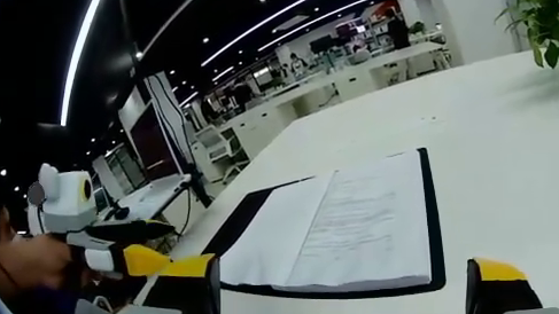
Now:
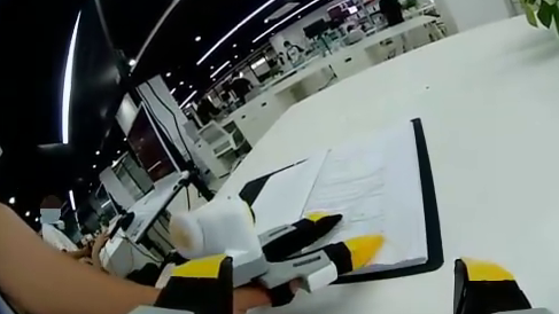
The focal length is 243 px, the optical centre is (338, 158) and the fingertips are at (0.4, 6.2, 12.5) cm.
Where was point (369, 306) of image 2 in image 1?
out of view
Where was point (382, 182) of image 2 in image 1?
[389, 207]
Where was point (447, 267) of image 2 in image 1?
[448, 287]
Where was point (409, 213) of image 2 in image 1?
[414, 237]
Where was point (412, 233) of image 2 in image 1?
[417, 255]
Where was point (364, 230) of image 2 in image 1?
[371, 250]
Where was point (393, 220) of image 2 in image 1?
[399, 242]
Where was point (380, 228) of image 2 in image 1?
[386, 249]
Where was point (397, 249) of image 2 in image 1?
[402, 268]
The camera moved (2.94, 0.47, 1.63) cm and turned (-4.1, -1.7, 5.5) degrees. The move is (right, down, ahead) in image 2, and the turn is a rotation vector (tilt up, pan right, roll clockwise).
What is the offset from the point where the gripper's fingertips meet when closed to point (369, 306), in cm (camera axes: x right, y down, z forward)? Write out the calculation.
Same point in image 1: out of view, so can't triangulate
Estimated depth ≈ 19.9 cm
Right of the camera ≈ 2.9 cm
Down from the camera ≈ 14.1 cm
From the fingertips = (right, down, depth) - fingertips = (2.9, 14.1, 19.9) - (0.4, 6.2, 12.5) = (2.5, 7.9, 7.4) cm
Between the fingers? no
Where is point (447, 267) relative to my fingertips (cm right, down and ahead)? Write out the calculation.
Same point in image 1: (448, 287)
Lens distortion: too large to triangulate
Estimated depth ≈ 19.2 cm
Right of the camera ≈ 10.0 cm
Down from the camera ≈ 10.0 cm
From the fingertips = (right, down, depth) - fingertips = (10.0, 10.0, 19.2) - (0.4, 6.2, 12.5) = (9.6, 3.8, 6.7) cm
Between the fingers? no
